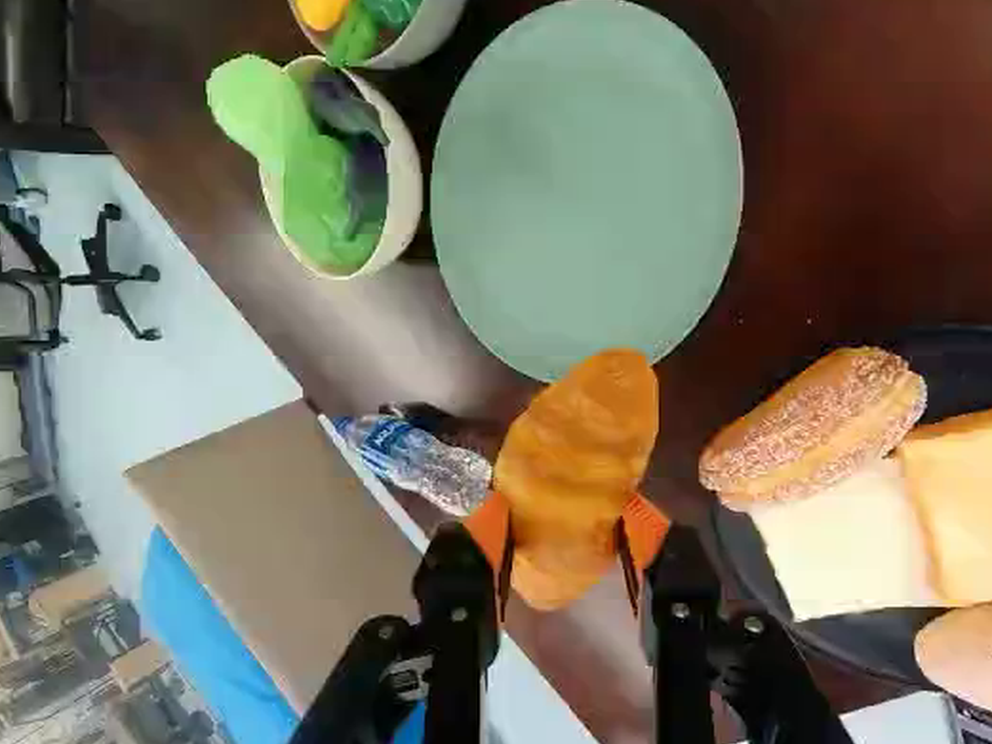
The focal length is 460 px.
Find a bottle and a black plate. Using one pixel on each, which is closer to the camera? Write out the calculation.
Bottle: at (452, 474), depth ≈ 44.1 cm
Black plate: at (979, 368), depth ≈ 26.3 cm
Compare the depths: 26.3 < 44.1
Closer to the camera: black plate
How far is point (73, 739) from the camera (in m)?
3.877
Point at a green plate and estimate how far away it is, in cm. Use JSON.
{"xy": [587, 168], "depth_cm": 33.3}
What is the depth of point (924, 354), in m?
0.272
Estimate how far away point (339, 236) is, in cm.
35.6
